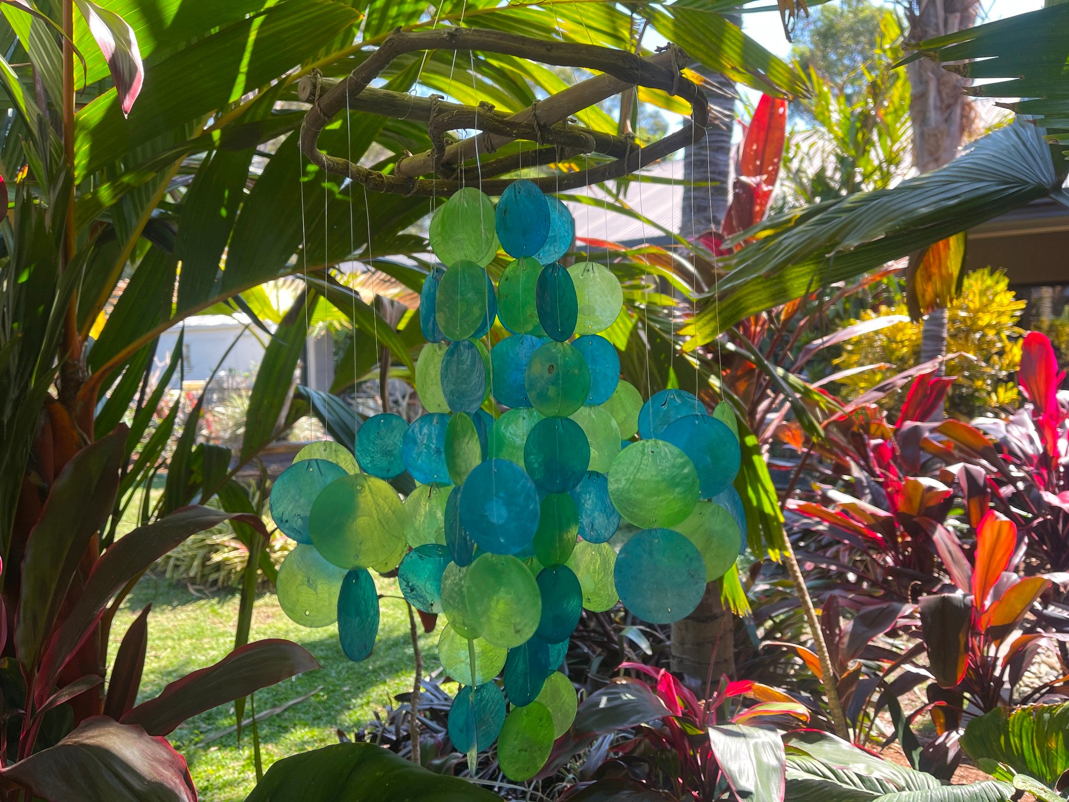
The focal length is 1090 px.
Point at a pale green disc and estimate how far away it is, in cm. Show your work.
Position in the image: (358, 523)
Edge pixels: (320, 491), (400, 559)
Apparent size = √((400 − 320)² + (559 − 491)²) = 105 px
Actual size ≈ 7.4 cm
Distance = focal length × actual size / apparent size = 1090 × 7.4 / 105 = 76.8 cm
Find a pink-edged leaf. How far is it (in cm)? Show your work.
Position in the image: (64, 543)
Edge pixels: (34, 699), (120, 426)
Apparent size = √((120 − 34)² + (699 − 426)²) = 286 px
Actual size ≈ 28.4 cm
Distance = focal length × actual size / apparent size = 1090 × 28.4 / 286 = 108.2 cm
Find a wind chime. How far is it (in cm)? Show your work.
Position in the image: (511, 425)
Edge pixels: (511, 777), (517, 39)
Apparent size = √((517 − 511)² + (777 − 39)²) = 738 px
Actual size ≈ 55.5 cm
Distance = focal length × actual size / apparent size = 1090 × 55.5 / 738 = 82.0 cm
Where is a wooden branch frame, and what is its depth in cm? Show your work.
Position in the image: (494, 121)
Edge pixels: (301, 124), (705, 105)
Apparent size = √((705 − 301)² + (124 − 105)²) = 404 px
Actual size ≈ 32.4 cm
Distance = focal length × actual size / apparent size = 1090 × 32.4 / 404 = 87.4 cm
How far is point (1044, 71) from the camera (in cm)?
103.2
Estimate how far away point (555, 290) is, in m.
0.80
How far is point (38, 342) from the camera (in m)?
1.11
